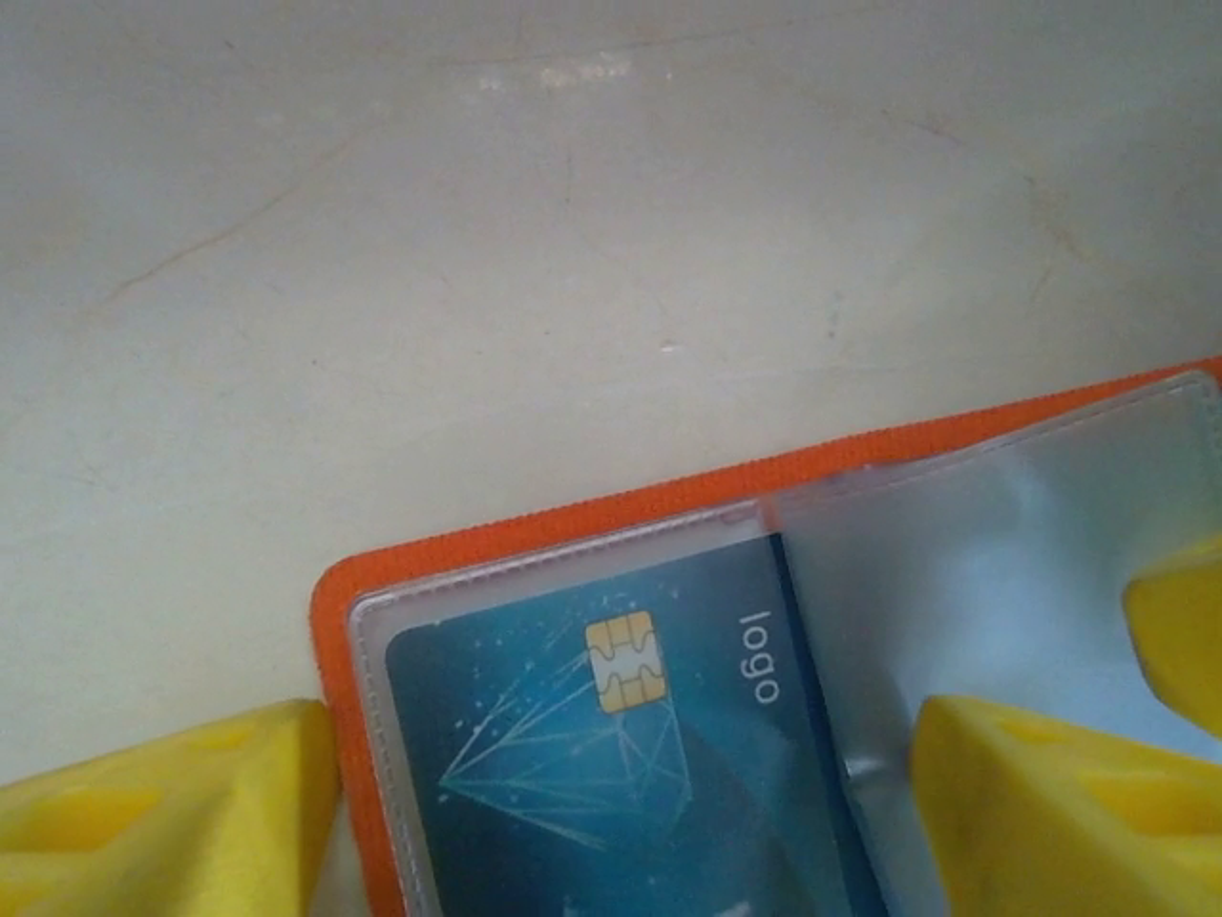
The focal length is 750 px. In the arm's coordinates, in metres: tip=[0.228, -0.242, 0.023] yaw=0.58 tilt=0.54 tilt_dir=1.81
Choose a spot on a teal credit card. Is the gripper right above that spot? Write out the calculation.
Teal credit card: pixel (617, 736)
Where the gripper would land: (624, 736)
Error right in the picture ≈ -0.002 m
Error up in the picture ≈ 0.001 m
Picture right, in the arm's axes = (cos(yaw), sin(yaw)) = (cos(0.58), sin(0.58)) = (0.836, 0.548)
Picture up, in the arm's axes = (-sin(yaw), cos(yaw)) = (-0.548, 0.836)
Move = error right × picture right + error up × picture up = -0.002 × (0.836, 0.548) + 0.001 × (-0.548, 0.836) = (-0.002, 0.000) m
New position = tip + move = (0.228, -0.242) + (-0.002, 0.000) = (0.226, -0.242) m
Distance to move = √((-0.002)² + 0.000²) = 0.002 m
Lined up (within 0.02 m)? 0.002 < 0.02, so yes
